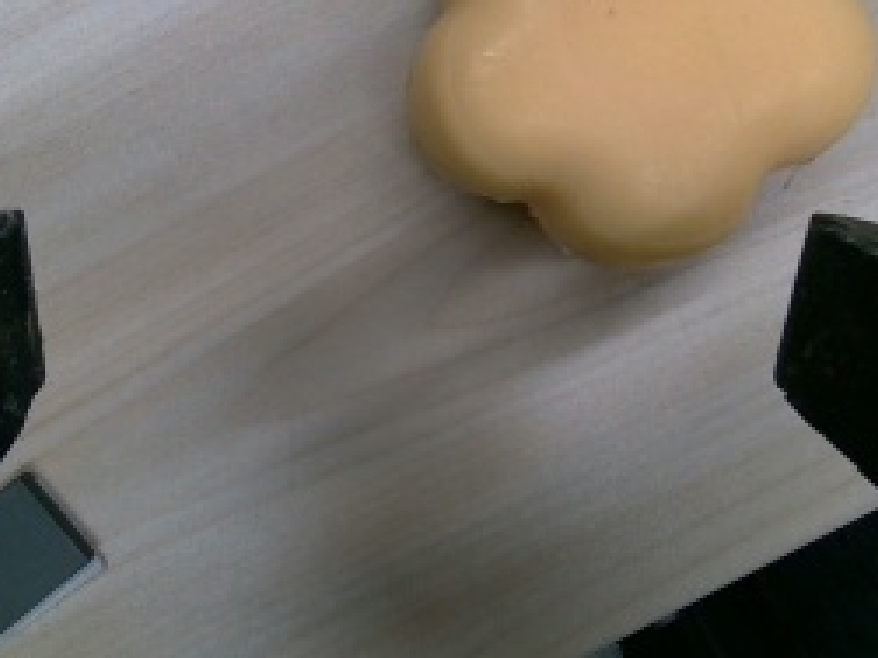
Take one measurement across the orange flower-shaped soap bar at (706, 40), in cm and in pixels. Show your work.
Actual span ≈ 6.1 cm
Edges: (428, 40), (872, 40)
Span in pixels = 872 - 428 = 444 px
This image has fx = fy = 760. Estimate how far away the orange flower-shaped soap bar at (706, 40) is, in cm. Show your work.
Distance = focal length · actual span / span in pixels = 760 · 6.1 / 444 = 10.4 cm
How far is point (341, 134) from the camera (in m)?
0.137
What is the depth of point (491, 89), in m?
0.101
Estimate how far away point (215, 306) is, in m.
0.138
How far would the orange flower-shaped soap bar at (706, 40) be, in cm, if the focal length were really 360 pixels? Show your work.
Distance = focal length · actual span / span in pixels = 360 · 6.1 / 444 = 4.9 cm
